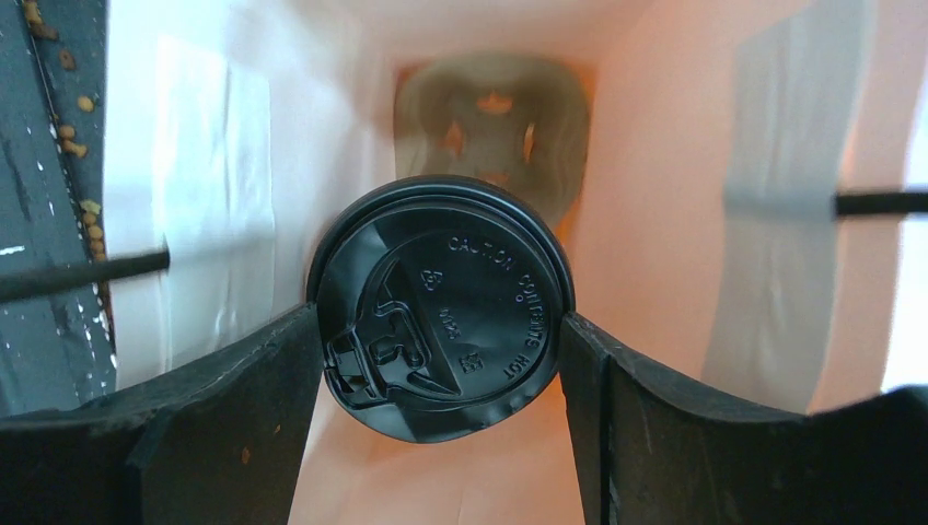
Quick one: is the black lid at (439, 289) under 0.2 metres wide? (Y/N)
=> Y
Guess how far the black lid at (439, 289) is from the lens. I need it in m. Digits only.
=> 0.137
